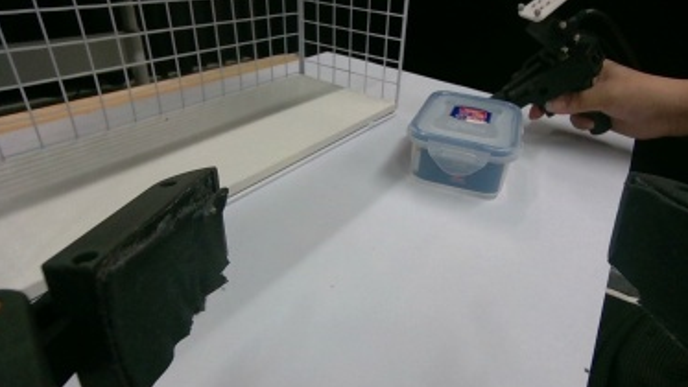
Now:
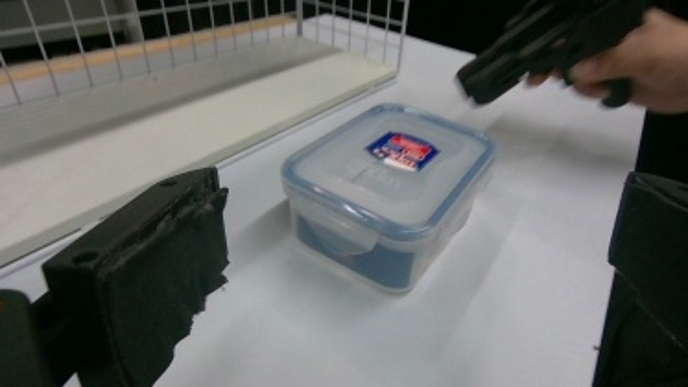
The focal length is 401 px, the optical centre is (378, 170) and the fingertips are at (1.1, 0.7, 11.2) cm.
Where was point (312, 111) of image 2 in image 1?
[315, 147]
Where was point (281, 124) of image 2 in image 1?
[286, 160]
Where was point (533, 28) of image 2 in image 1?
[525, 78]
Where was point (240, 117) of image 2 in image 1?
[247, 154]
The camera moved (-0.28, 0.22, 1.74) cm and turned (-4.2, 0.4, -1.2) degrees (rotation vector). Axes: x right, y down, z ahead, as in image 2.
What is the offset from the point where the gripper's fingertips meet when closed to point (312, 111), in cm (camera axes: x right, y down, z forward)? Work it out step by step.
Same point in image 1: (315, 147)
Lens distortion: small
Without the rotation = (315, 147) rotated by (4.2, -0.4, 1.2) degrees = (312, 116)
Shift in y = 116 − 111 = 5 px, too small to triangulate
Depth ≈ 35.8 cm
Right of the camera = (x − centre x) × depth ÷ focal length = (312 − 378) × 35.8 ÷ 401 = -5.9 cm
Down from the camera = (y − centre y) × depth ÷ focal length = (111 − 170) × 35.8 ÷ 401 = -5.3 cm
Offset = (right, down, depth) − fingertips = (-5.9, -5.3, 35.8) − (1.1, 0.7, 11.2) = (-7.0, -6.0, 24.6) cm
If I closed now, would that point be between the fingertips? no
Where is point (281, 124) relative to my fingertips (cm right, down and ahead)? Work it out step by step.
Same point in image 1: (286, 160)
Lens distortion: small
Without the rotation = (286, 160) rotated by (4.2, -0.4, 1.2) degrees = (283, 128)
Shift in y = 128 − 124 = 4 px, too small to triangulate
Depth ≈ 33.0 cm
Right of the camera = (x − centre x) × depth ÷ focal length = (281 − 378) × 33.0 ÷ 401 = -8.0 cm
Down from the camera = (y − centre y) × depth ÷ focal length = (124 − 170) × 33.0 ÷ 401 = -3.8 cm
Offset = (right, down, depth) − fingertips = (-8.0, -3.8, 33.0) − (1.1, 0.7, 11.2) = (-9.1, -4.5, 21.8) cm
If I closed now, would that point be between the fingertips? no
